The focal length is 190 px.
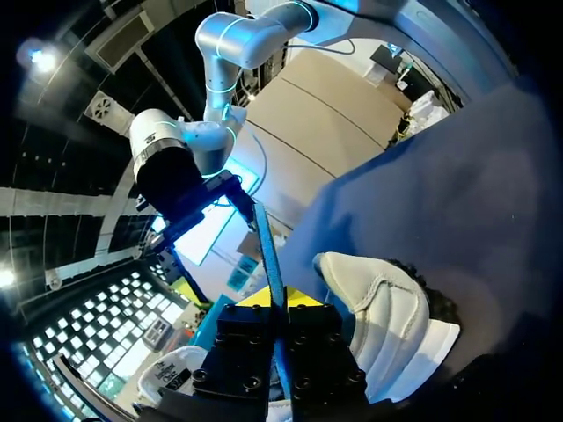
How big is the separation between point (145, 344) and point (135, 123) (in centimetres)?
329.3

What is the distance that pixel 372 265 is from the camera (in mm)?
97

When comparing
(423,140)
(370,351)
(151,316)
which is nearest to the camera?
(370,351)

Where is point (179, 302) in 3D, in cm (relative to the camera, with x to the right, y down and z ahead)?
(-438.8, 381.2, 658.0)

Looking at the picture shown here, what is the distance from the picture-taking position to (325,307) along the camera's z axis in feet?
0.282

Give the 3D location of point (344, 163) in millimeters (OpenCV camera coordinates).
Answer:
(809, -656, 2178)

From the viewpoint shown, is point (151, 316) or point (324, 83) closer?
point (324, 83)

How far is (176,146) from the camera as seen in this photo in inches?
6.04

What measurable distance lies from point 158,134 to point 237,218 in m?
1.536

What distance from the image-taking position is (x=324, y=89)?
206.1cm

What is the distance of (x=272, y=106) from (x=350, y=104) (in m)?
1.082

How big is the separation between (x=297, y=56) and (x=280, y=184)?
196.2 centimetres

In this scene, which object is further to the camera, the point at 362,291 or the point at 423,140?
the point at 423,140

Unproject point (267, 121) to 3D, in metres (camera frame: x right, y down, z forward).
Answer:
(-0.148, -1.141, 2.067)

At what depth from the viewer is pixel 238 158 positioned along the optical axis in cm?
200.2

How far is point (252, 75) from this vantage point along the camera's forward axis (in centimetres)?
650.4

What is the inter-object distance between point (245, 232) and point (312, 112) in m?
1.693

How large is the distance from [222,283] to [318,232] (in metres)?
1.597

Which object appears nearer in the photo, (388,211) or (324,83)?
(388,211)

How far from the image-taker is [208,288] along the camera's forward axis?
1.854 m

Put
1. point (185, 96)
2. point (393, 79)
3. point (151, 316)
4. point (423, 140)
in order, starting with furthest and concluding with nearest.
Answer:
point (151, 316) → point (185, 96) → point (393, 79) → point (423, 140)

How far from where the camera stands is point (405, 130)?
1925 mm

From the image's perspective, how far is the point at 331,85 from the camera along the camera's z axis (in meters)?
2.056
